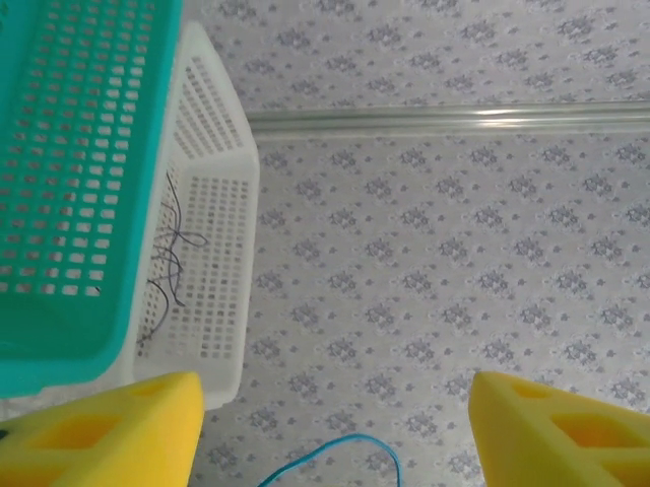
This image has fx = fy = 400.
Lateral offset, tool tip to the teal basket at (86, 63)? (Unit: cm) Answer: Centering the tool tip on the teal basket at (86, 63) calls for a sideways translation of 18.7 centimetres to the left.
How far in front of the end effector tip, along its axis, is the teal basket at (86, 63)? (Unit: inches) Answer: For the fingertips to be even with the teal basket at (86, 63), the arm must advance 10.1 inches.
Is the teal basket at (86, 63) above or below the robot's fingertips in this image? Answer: In the image, the teal basket at (86, 63) is above the robot's fingertips.
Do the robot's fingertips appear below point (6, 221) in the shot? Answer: Yes.
